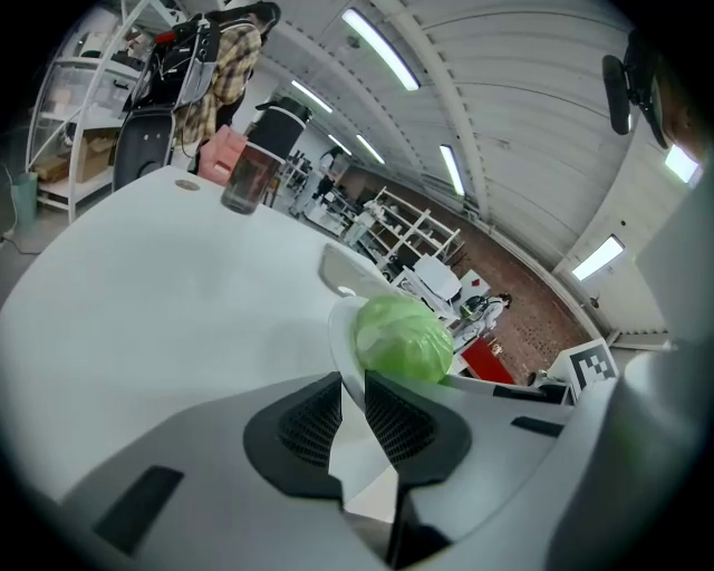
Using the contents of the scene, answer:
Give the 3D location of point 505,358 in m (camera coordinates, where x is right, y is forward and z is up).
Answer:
(2.954, 2.518, -1.416)

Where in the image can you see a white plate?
(340,332)

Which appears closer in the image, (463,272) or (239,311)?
(239,311)

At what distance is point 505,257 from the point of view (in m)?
2.92

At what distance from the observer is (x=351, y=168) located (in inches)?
224.61

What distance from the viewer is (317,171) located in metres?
2.85

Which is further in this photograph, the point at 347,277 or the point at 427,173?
the point at 427,173

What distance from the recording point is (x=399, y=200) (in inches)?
171.56

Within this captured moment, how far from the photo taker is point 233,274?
0.19 metres

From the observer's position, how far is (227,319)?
0.14 metres

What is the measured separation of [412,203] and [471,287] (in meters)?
3.08

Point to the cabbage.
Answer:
[404, 338]

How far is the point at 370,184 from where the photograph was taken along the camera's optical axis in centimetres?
574.1

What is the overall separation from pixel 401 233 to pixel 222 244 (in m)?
4.62

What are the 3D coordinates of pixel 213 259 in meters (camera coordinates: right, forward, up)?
(-0.185, 0.182, 0.036)

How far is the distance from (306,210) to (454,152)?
3.19 meters

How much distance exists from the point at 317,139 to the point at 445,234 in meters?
5.37

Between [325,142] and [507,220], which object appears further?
[325,142]

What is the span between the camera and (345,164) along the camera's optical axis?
212.50 inches
